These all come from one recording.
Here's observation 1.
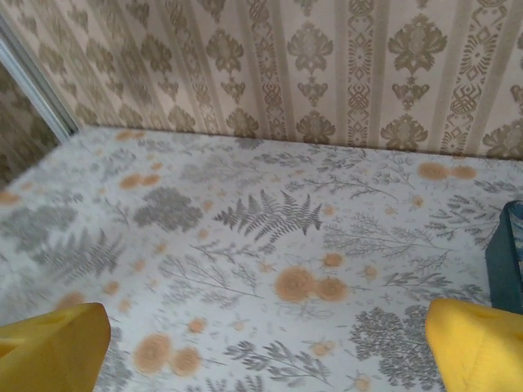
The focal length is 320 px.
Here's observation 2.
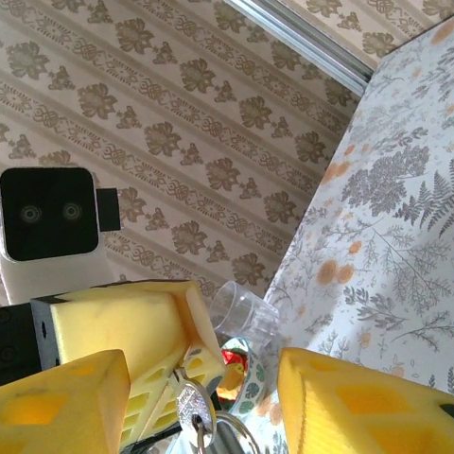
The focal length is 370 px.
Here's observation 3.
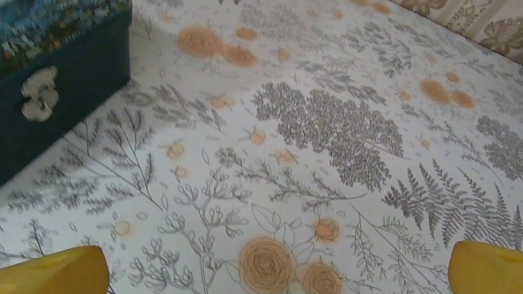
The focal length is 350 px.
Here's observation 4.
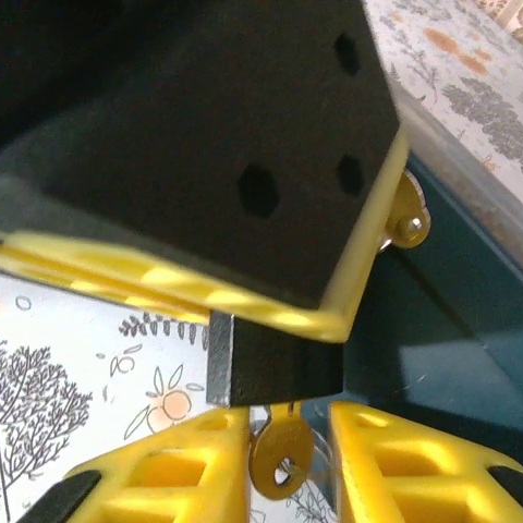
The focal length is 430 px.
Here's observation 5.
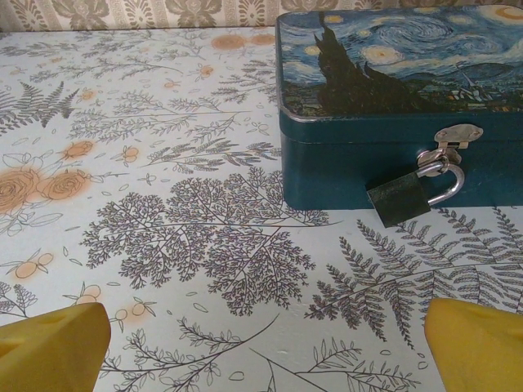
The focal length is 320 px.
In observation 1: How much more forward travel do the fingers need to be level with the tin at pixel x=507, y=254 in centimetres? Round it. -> around 17 cm
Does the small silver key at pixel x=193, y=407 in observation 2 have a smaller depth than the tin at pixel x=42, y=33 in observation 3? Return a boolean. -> true
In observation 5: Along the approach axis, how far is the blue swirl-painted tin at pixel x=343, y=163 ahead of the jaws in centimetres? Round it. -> around 10 cm
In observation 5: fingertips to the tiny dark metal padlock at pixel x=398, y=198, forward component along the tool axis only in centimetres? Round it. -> around 10 cm
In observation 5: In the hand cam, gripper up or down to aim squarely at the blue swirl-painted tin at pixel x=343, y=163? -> up
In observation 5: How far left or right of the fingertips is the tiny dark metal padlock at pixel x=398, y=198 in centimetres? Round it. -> right by 8 cm
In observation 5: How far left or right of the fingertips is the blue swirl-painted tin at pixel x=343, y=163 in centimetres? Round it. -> right by 4 cm
